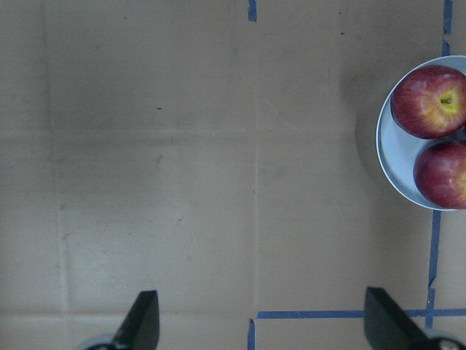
up or down in the image to move the gripper away from the dark red apple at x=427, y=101?
Down

Is the tool center point of the end effector to the left of the dark red apple?
Yep

On which side of the plate at x=398, y=149 do the gripper's jaws appear in the photo, left or right?
Left

